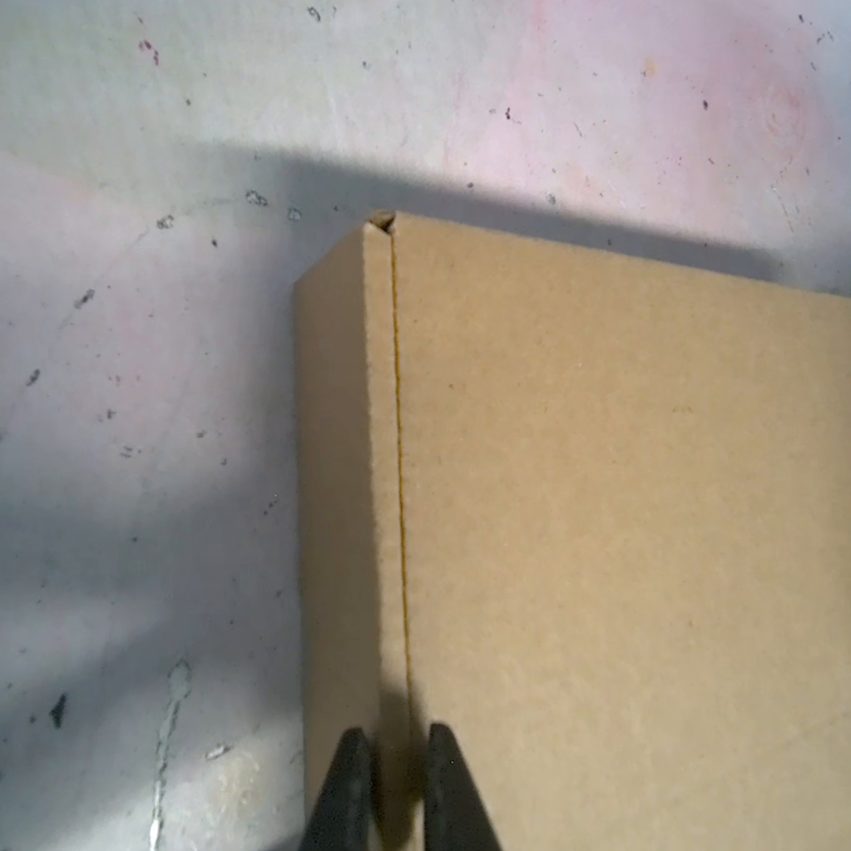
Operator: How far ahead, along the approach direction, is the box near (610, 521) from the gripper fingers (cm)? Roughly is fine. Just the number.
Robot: 4
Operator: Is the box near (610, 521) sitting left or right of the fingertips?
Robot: right
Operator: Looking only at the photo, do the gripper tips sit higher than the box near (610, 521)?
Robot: no
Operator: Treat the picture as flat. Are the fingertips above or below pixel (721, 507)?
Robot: below
